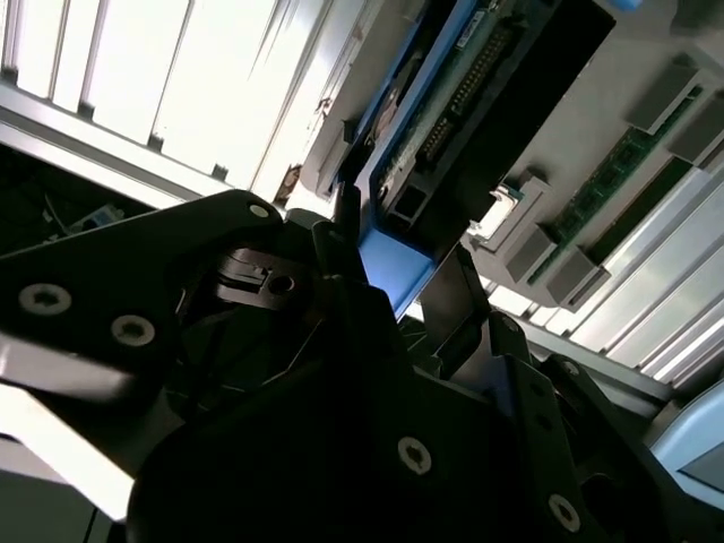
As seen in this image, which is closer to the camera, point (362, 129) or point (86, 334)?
point (86, 334)

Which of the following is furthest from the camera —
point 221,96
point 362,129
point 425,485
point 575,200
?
point 575,200

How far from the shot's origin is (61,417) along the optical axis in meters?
0.06

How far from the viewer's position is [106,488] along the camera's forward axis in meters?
0.06

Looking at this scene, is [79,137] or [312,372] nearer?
[312,372]

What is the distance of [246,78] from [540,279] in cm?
22.5

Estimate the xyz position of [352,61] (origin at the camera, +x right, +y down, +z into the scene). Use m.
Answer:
(-0.005, -0.114, 0.244)

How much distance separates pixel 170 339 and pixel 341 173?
17.3 cm

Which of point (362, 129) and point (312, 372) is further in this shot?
point (362, 129)

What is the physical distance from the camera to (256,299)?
0.10 metres

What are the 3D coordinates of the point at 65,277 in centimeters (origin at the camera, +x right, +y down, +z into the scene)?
(-4.5, 0.1, 6.8)

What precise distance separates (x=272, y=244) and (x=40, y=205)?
4.316 ft

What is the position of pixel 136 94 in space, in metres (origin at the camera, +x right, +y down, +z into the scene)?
(-0.126, -0.098, 0.248)

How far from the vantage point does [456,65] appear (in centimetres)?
11.7

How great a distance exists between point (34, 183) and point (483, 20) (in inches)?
51.91

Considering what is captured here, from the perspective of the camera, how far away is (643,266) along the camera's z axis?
0.31 m

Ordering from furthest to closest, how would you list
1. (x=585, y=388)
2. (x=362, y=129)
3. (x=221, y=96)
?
(x=221, y=96), (x=362, y=129), (x=585, y=388)

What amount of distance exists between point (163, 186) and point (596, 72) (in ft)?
0.85

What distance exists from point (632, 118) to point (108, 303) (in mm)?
278

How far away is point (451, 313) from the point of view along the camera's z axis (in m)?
0.13

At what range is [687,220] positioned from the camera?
0.972 ft

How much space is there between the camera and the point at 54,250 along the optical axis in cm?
7.1

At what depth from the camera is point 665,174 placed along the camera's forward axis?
26.8 cm
